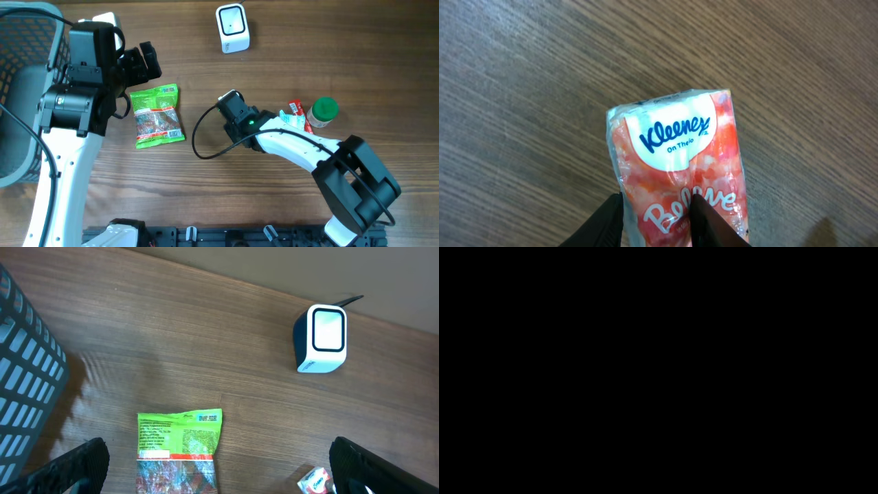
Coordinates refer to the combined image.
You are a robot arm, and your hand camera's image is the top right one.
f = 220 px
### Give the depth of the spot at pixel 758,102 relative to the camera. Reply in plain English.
The distance from the camera to the spot at pixel 758,102 is 4.8 inches.

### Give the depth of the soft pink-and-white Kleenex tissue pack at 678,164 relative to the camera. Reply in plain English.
The distance from the camera to the soft pink-and-white Kleenex tissue pack at 678,164 is 3.2 inches.

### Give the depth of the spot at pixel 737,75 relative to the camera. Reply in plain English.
The distance from the camera to the spot at pixel 737,75 is 4.7 inches.

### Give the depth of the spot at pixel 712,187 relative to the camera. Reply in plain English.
The distance from the camera to the spot at pixel 712,187 is 3.4 inches.

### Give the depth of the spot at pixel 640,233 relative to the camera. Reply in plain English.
The distance from the camera to the spot at pixel 640,233 is 3.2 inches.

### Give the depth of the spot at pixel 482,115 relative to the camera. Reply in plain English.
The distance from the camera to the spot at pixel 482,115 is 3.8 inches.

